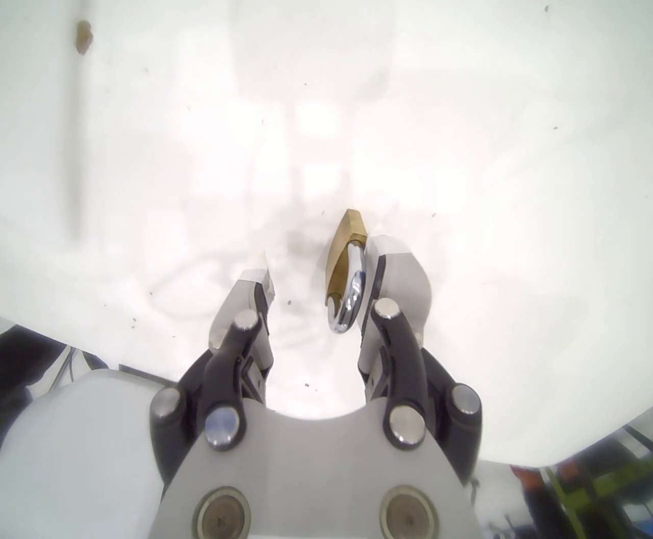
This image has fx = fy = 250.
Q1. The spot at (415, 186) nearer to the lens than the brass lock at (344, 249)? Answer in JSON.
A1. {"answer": false}

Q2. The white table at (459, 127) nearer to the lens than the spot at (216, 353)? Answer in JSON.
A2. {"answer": false}

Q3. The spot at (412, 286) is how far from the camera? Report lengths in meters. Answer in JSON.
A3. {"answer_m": 0.088}

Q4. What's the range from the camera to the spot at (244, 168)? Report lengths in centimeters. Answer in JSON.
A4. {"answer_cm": 12.9}

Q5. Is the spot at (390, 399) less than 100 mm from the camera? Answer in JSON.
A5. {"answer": true}

